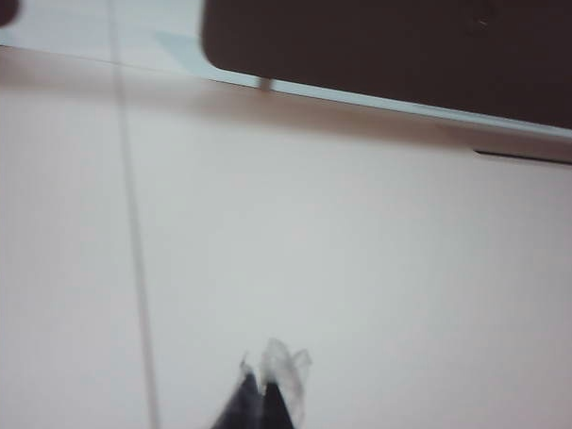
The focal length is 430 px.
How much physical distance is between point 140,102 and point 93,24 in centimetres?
26.8

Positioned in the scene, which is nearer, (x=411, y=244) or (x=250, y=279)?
(x=250, y=279)

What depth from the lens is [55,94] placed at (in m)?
0.46

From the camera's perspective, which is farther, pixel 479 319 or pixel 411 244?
pixel 411 244

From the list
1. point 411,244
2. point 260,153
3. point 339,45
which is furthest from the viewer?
point 339,45

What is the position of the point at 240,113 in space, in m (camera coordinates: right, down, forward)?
(-0.058, -0.129, 0.550)

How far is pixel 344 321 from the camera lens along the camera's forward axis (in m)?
0.30

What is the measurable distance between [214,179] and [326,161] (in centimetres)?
15.2

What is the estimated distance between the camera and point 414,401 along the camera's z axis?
0.26 metres

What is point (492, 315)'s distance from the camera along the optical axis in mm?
351

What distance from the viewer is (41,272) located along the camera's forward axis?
270 millimetres

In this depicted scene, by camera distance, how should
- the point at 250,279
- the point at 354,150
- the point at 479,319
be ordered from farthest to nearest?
the point at 354,150 → the point at 479,319 → the point at 250,279

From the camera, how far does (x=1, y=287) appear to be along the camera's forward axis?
0.835 feet

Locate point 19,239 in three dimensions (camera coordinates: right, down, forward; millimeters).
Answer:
(-174, 17, 286)

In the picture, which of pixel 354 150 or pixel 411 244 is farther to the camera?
pixel 354 150

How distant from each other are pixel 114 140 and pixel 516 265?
1.359 ft

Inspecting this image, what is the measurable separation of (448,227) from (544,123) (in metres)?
0.56

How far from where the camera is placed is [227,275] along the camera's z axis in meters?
0.31

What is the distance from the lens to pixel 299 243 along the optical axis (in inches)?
14.26

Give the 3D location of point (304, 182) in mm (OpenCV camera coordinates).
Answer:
(19, -34, 451)

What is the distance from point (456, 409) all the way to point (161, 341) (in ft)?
0.61

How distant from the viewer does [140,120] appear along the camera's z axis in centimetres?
46.4

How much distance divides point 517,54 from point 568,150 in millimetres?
238
